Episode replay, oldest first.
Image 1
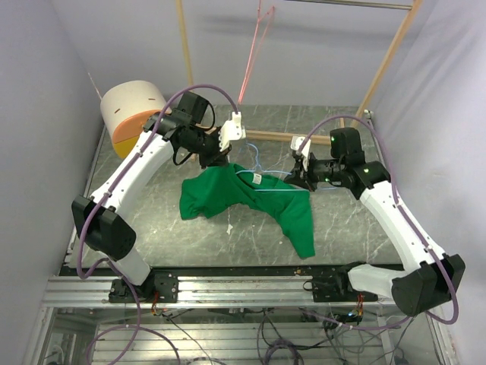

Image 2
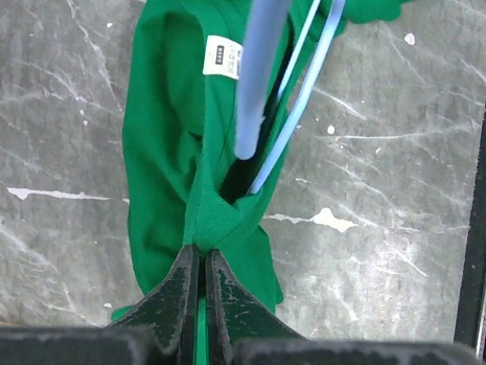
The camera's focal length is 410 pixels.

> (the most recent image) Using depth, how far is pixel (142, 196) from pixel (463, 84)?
301mm
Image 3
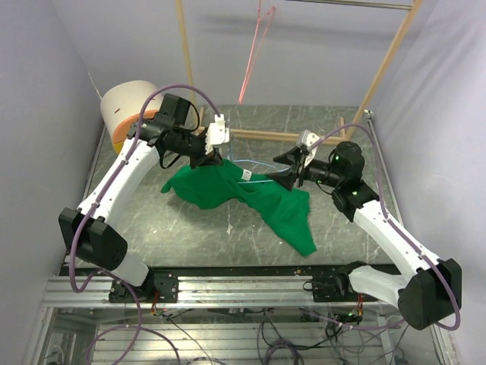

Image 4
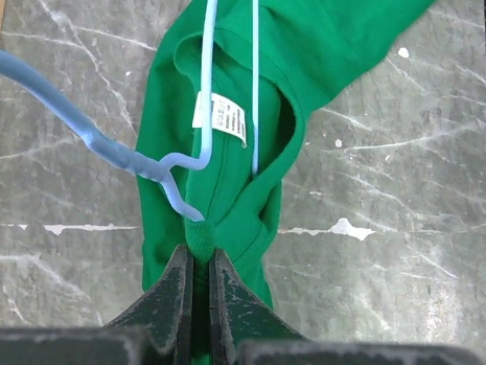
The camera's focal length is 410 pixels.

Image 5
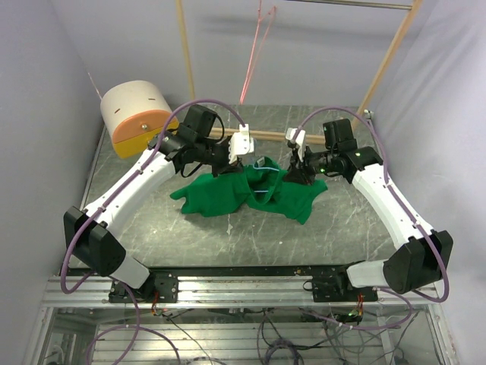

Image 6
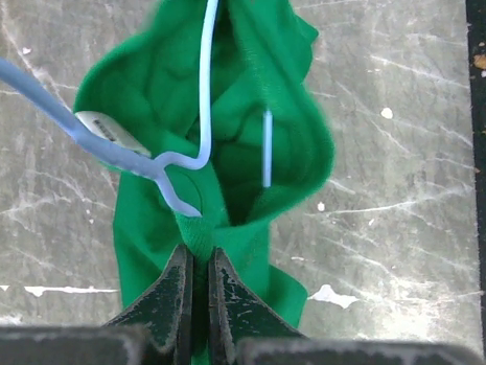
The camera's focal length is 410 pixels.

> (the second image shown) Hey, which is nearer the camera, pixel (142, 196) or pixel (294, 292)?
Pixel (142, 196)
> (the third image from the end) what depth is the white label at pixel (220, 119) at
216mm
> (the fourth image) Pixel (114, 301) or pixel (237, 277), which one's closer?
Pixel (237, 277)
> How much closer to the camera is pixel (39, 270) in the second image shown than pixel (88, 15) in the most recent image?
71mm
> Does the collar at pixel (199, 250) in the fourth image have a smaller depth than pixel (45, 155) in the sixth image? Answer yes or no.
Yes
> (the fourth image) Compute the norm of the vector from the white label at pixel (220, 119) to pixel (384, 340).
273mm
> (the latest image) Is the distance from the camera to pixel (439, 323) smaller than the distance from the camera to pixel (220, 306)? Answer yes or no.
No
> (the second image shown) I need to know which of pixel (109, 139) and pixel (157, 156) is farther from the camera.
Pixel (109, 139)
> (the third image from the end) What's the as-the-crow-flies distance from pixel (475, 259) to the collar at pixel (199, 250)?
335mm
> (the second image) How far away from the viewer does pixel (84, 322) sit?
373mm
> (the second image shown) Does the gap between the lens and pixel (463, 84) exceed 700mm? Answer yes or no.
No
